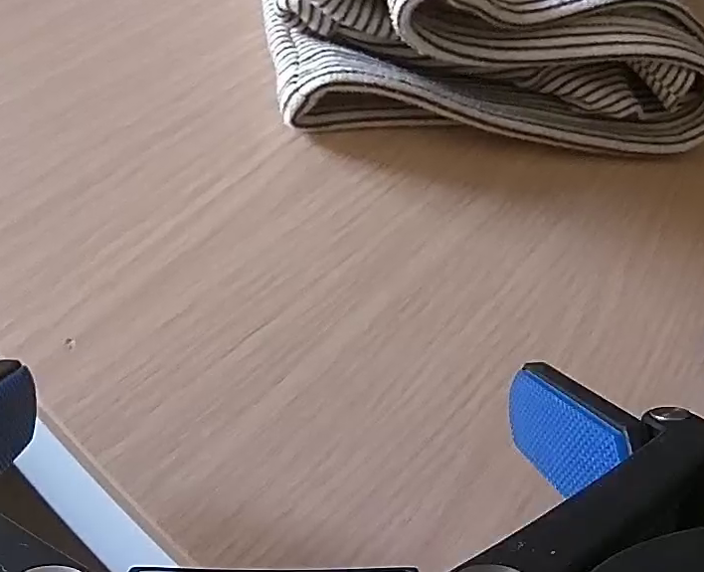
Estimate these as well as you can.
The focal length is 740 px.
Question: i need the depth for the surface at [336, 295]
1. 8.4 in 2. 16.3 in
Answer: 1. 8.4 in

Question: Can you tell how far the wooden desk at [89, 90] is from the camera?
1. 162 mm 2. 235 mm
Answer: 2. 235 mm

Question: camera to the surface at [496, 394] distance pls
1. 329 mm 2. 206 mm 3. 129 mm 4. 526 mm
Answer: 2. 206 mm

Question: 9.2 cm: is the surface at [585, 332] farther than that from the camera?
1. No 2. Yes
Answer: 2. Yes

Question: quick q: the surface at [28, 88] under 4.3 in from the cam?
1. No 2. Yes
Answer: 1. No

